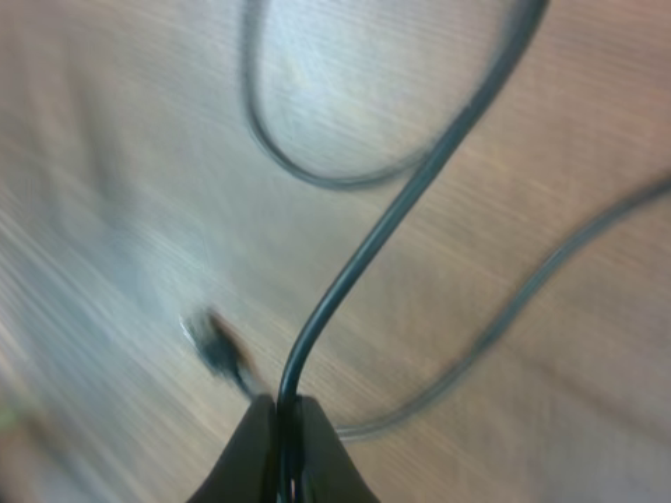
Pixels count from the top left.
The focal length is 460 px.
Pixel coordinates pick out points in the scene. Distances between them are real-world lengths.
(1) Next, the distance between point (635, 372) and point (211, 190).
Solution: About 6.5 in
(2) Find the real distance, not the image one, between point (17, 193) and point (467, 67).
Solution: About 10.3 in
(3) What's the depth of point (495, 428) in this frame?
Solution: About 6.3 in
